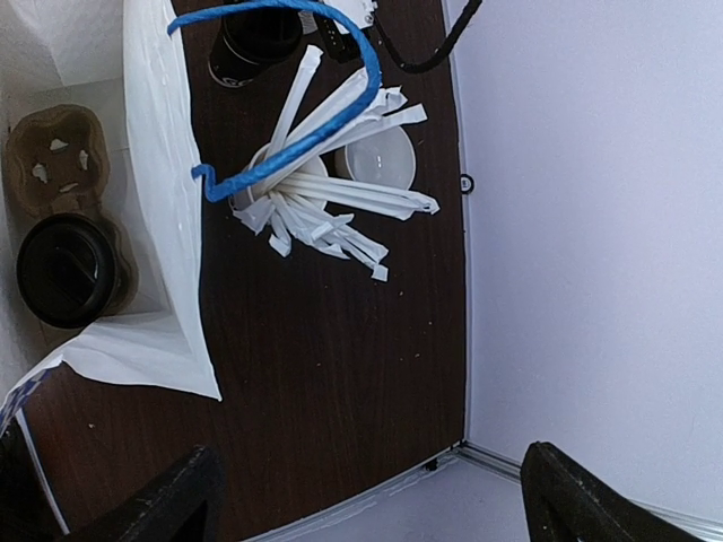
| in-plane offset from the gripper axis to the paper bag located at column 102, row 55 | 24.5 centimeters to the left; 16.3 centimeters up |
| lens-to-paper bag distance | 25.5 centimeters |
